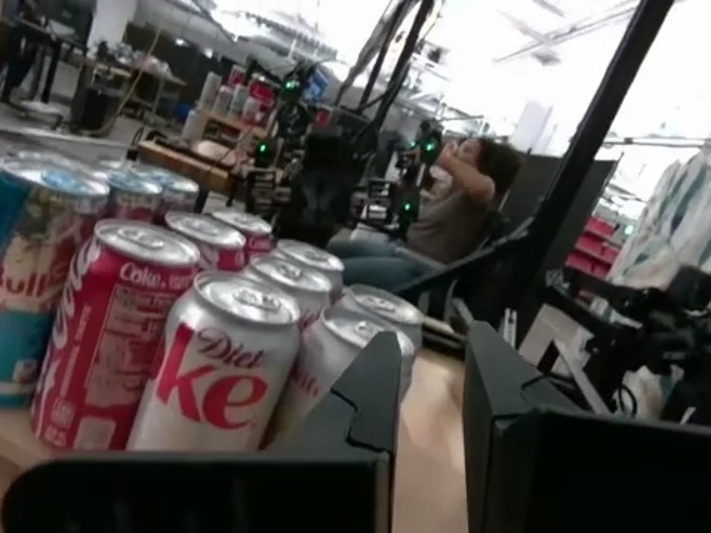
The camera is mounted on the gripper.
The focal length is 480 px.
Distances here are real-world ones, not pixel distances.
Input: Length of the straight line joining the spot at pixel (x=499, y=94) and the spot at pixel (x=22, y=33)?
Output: Estimated: 4832 mm.
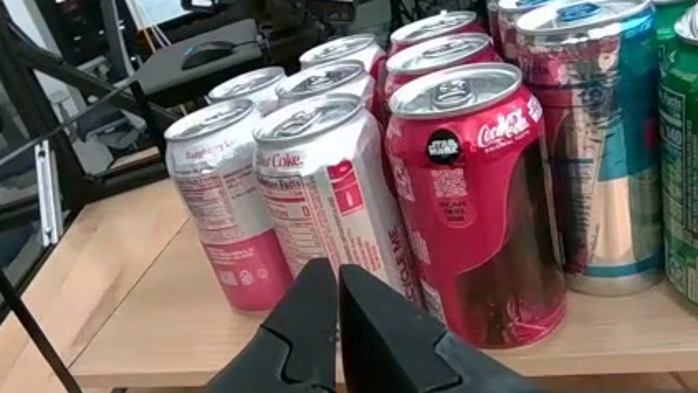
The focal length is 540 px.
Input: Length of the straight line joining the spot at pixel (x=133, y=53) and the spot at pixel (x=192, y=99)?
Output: Estimated: 2438 mm.
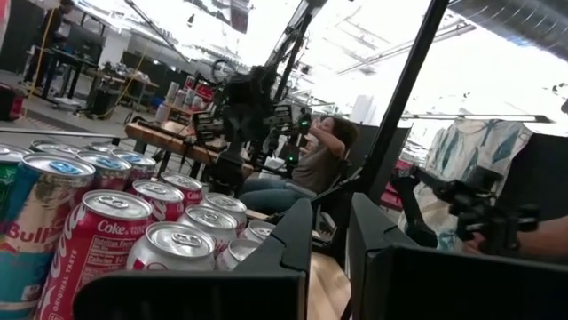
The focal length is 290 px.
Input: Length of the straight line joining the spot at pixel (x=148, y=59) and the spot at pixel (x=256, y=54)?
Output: Estimated: 1907 mm.
